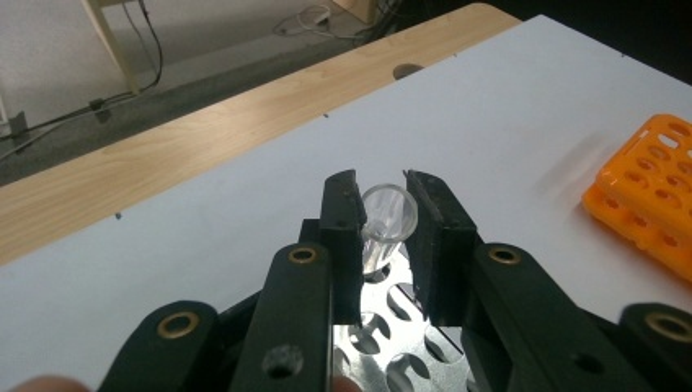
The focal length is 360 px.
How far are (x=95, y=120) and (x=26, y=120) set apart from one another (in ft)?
0.796

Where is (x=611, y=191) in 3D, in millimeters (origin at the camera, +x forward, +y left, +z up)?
(264, -199, 3)

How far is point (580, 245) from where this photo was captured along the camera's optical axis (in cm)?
27.9

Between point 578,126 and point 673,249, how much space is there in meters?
0.157

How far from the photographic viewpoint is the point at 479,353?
72 millimetres

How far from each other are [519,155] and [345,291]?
1.016 feet

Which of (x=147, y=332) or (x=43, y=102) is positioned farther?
(x=43, y=102)

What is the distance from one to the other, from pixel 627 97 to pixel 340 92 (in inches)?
13.02

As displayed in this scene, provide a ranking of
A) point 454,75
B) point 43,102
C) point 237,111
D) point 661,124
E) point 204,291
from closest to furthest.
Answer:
1. point 204,291
2. point 661,124
3. point 237,111
4. point 454,75
5. point 43,102

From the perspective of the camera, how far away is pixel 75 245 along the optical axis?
0.833 feet

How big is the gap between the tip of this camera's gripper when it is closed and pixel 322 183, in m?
0.194

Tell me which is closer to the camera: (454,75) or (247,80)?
(454,75)

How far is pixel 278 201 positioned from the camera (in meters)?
0.288

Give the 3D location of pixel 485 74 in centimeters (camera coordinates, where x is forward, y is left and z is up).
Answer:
(41.5, -16.4, 14.4)

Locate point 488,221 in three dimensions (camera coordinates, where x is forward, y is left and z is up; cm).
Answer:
(28.9, -11.6, -2.0)

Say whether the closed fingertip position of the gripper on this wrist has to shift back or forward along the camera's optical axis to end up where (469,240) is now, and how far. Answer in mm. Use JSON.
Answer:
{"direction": "back", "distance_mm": 33}

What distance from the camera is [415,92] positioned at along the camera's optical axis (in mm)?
386

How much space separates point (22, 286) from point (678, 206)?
0.454m

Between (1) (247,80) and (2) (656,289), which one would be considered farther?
(1) (247,80)

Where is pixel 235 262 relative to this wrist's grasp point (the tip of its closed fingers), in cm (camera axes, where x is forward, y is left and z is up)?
(14.2, 8.9, -4.5)

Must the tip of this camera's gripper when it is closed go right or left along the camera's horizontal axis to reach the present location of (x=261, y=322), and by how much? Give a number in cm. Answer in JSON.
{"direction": "left", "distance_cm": 2.3}

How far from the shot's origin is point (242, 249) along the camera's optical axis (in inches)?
10.25

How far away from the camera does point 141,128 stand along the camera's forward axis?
1.303 metres

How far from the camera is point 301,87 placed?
1.353 ft

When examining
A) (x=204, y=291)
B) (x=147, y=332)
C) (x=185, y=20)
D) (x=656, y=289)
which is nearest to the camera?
(x=147, y=332)

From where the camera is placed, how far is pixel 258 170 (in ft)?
1.005

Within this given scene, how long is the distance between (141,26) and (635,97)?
1.616 m
